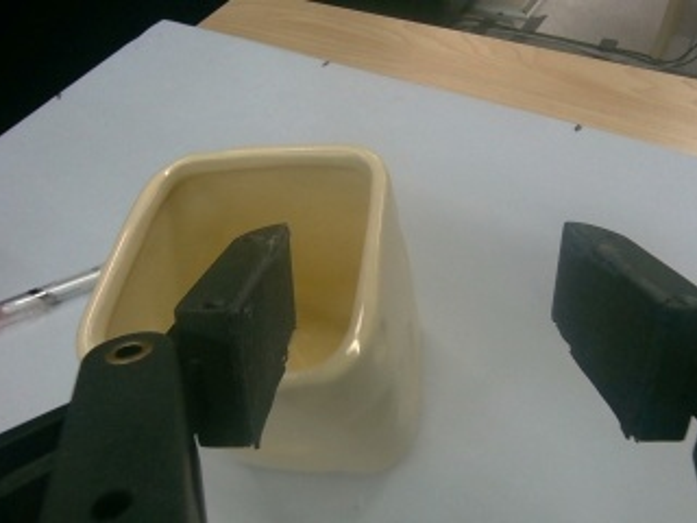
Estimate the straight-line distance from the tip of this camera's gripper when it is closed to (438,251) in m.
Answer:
0.146

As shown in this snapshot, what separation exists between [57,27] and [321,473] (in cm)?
55.2

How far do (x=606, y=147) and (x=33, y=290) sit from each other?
1.152 ft

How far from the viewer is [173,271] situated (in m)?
0.168

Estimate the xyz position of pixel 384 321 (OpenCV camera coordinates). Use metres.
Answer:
(0.010, 0.016, 0.124)

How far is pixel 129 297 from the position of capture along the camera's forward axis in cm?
14.6

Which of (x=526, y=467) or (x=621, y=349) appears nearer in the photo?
(x=621, y=349)

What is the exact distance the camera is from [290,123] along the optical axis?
0.341m

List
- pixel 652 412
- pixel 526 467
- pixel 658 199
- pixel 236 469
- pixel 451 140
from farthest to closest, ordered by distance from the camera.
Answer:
pixel 451 140, pixel 658 199, pixel 236 469, pixel 526 467, pixel 652 412

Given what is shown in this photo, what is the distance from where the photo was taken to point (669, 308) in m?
0.068

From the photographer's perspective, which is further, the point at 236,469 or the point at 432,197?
the point at 432,197

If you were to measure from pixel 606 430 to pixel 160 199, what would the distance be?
0.632ft

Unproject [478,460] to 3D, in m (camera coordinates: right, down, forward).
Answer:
(0.054, 0.083, 0.191)

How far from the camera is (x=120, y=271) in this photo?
144 mm

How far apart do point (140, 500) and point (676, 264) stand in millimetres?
252

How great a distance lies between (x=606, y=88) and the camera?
32.7cm

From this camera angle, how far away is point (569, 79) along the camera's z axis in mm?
340

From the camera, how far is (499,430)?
0.643 ft

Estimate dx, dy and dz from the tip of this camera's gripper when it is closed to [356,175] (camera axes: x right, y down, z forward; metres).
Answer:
(-0.016, -0.037, 0.043)

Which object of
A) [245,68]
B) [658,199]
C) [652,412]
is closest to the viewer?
[652,412]

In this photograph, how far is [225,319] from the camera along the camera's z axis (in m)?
0.075

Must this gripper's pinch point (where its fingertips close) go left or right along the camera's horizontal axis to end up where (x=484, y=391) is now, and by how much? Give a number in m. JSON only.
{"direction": "right", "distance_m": 0.042}

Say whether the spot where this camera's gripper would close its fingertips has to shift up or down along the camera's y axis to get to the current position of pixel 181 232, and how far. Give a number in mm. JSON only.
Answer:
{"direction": "up", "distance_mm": 19}

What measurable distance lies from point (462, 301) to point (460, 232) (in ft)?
0.144

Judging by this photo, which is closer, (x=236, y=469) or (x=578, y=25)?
(x=236, y=469)

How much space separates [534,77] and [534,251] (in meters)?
0.180

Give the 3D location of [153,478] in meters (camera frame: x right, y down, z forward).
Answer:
(-0.021, 0.023, 0.052)
